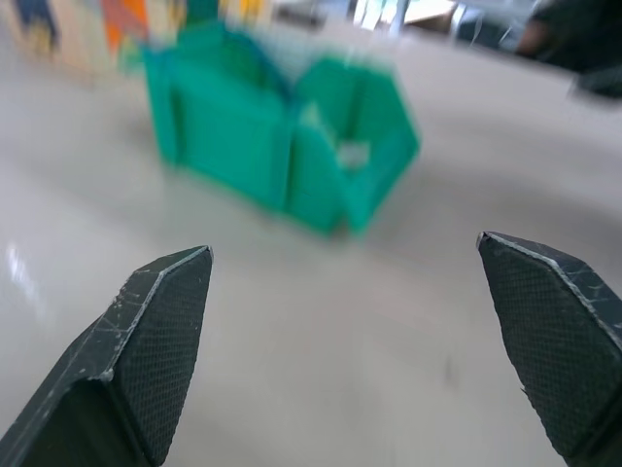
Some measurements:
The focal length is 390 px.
What's the depth of pixel x=516, y=243 in this frame? Roughly is fine. 86 mm from the camera.
Pixel x=283, y=225 farther than pixel x=570, y=432 by? Roughly is fine. Pixel x=283, y=225 is 196 mm farther back.
Guess how far pixel x=513, y=244 is from the lens. Roughly is fine. It's about 87 mm away.
How distant is pixel x=279, y=220 from pixel x=349, y=87? Roughly is fine. It's about 112 mm.
How much distance lies between pixel x=516, y=243 and pixel x=283, y=225, point to point? Roughly is fine. It's about 188 mm.
If you measured straight from pixel x=513, y=244 to pixel x=570, y=432 with a ruler, what would you get? Roughly is fine. Just about 38 mm.
Give the depth of pixel x=120, y=396 relative to the camera. Roughly is fine. Roughly 58 mm.
